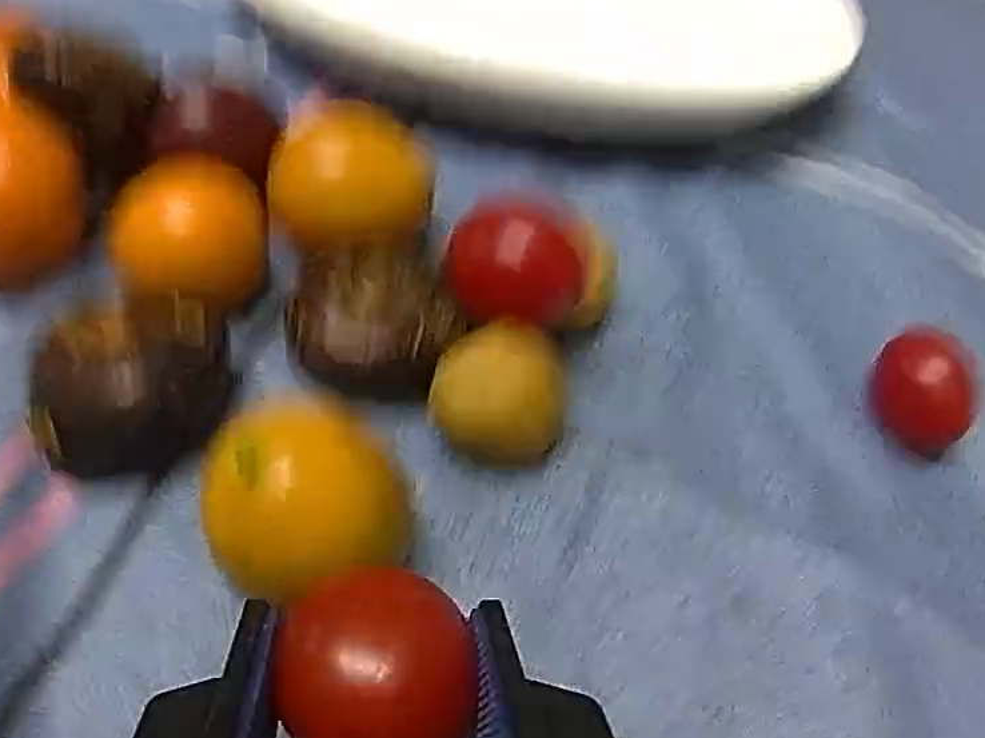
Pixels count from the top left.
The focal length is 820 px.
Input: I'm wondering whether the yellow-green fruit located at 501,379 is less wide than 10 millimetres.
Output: no
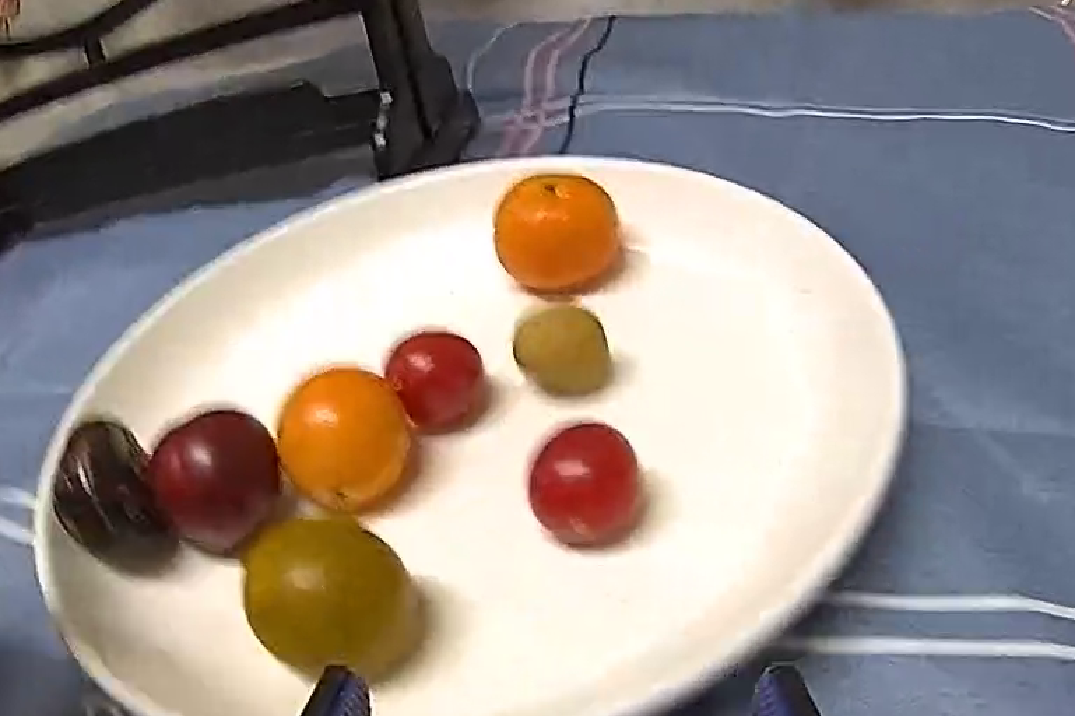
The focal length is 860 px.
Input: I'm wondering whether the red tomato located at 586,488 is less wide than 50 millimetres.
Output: yes
